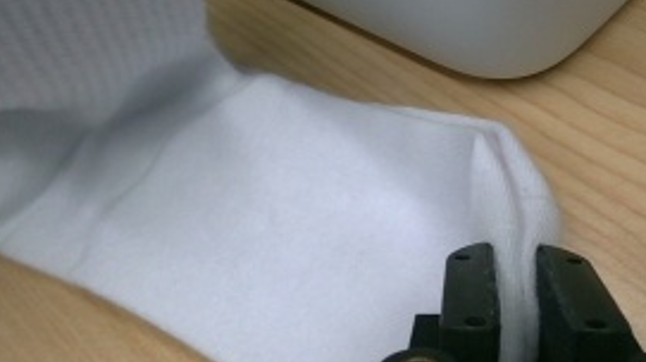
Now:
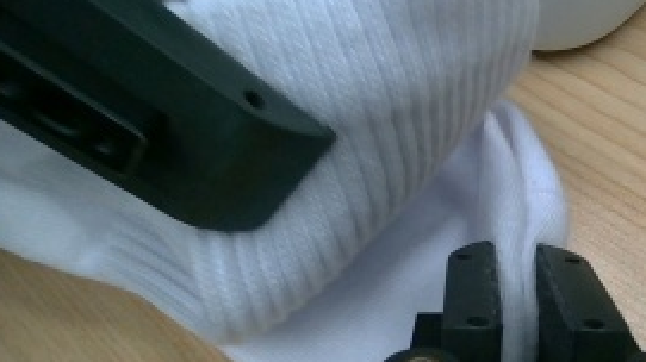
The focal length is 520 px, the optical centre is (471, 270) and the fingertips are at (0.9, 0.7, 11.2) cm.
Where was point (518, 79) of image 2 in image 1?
[475, 107]
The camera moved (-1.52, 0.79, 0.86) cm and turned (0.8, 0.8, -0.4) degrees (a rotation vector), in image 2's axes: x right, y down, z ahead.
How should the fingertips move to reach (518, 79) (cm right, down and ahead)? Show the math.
In image 1: (475, 107)
Lens distortion: small
Corrected for the turn = (475, 107) rotated by (-0.8, -0.8, 0.4) degrees = (469, 115)
Shift in x = 469 - 518 = -49 px
Pixels from centre = 469 - 471 = -2 px
Depth = (focal length * move right - pixels from centre * move ahead) / shift = (520 * (-1.52) - (-2) * 0.86) / (-49) = (-790.4 - (-1.72)) / (-49) = -788.68 / (-49) = 16.1 cm
Right of the camera = (x - centre x) * depth / focal length = (518 - 471) * 16.1 / 520 = 1.5 cm
Down from the camera = (y - centre y) * depth / focal length = (79 - 270) * 16.1 / 520 = -5.9 cm
Offset = (right, down, depth) - fingertips = (1.5, -5.9, 16.1) - (0.9, 0.7, 11.2) = (0.6, -6.6, 4.9) cm
Between the fingers? no
